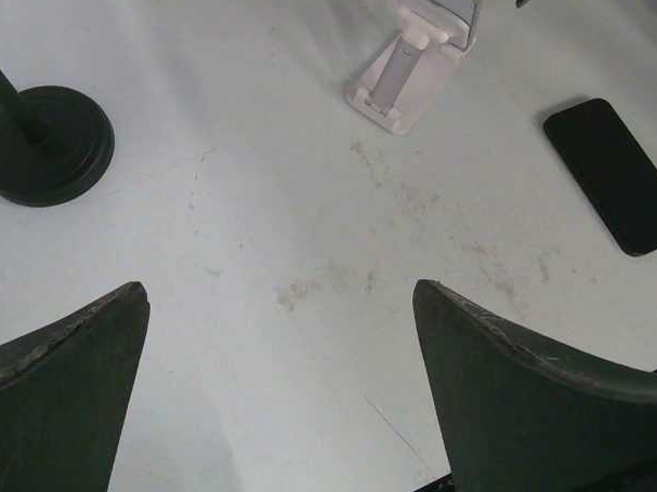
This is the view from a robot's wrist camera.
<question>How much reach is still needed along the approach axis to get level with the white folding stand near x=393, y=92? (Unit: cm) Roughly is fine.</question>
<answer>About 26 cm</answer>
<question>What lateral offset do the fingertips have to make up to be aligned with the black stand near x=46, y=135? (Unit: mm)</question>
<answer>Left: 196 mm</answer>
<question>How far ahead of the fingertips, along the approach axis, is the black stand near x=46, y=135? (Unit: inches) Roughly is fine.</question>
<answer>About 9 in</answer>
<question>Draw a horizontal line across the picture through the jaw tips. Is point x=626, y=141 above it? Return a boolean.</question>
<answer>True</answer>
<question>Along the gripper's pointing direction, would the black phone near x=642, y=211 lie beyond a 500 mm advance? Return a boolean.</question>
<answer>False</answer>
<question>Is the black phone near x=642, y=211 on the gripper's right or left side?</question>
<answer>Right</answer>
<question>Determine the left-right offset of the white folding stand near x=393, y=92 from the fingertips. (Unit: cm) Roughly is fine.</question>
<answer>Right: 10 cm</answer>
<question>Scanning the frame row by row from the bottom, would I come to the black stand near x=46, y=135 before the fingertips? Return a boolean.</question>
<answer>False</answer>
